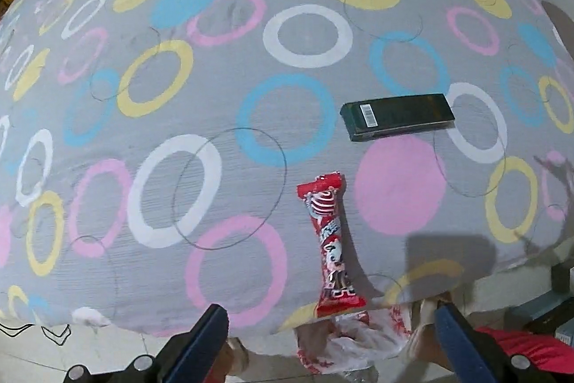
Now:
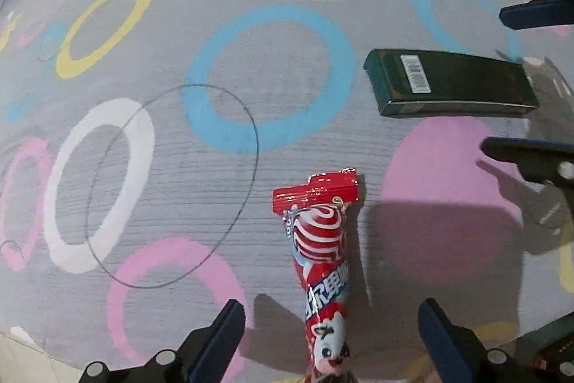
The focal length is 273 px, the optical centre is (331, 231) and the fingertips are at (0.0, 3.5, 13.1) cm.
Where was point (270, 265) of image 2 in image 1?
[299, 226]
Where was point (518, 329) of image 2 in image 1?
[464, 269]
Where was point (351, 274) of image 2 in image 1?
[341, 224]
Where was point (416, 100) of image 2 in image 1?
[370, 131]
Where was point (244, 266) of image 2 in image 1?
[283, 228]
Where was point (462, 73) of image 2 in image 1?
[398, 109]
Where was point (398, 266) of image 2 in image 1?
[368, 222]
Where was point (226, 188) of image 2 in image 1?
[270, 186]
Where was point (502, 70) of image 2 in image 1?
[427, 101]
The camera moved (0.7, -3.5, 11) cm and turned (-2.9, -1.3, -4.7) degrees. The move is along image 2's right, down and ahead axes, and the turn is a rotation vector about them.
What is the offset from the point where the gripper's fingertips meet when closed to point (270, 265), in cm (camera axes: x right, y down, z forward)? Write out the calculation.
Match in image 1: (299, 226)
Lens distortion: small
Corrected for the turn = (299, 226) rotated by (2.9, 1.3, 4.7) degrees = (306, 210)
Parallax in y = 210 - 265 = -55 px
Pixels from centre = 210 - 231 = -21 px
Depth = (focal length * move down - pixels from centre * move ahead) / parallax = (273 * (-3.5) - (-21) * 11) / (-55) = (-955.5 - (-231)) / (-55) = -724.5 / (-55) = 13.2 cm
Right of the camera = (x - centre x) * depth / focal length = (270 - 331) * 13.2 / 273 = -2.9 cm
Down from the camera = (y - centre y) * depth / focal length = (265 - 231) * 13.2 / 273 = 1.6 cm
From the fingertips = (right, down, depth) - fingertips = (-2.9, 1.6, 13.2) - (0.0, 3.5, 13.1) = (-2.9, -1.9, 0.1) cm
Between the fingers? maybe
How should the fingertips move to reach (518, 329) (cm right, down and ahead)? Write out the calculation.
Match in image 1: (464, 269)
Lens distortion: too large to triangulate
Estimated depth ≈ 15.6 cm
Right of the camera ≈ 13.8 cm
Down from the camera ≈ 7.2 cm
From the fingertips = (right, down, depth) - fingertips = (13.8, 7.2, 15.6) - (0.0, 3.5, 13.1) = (13.8, 3.7, 2.5) cm
Between the fingers? no
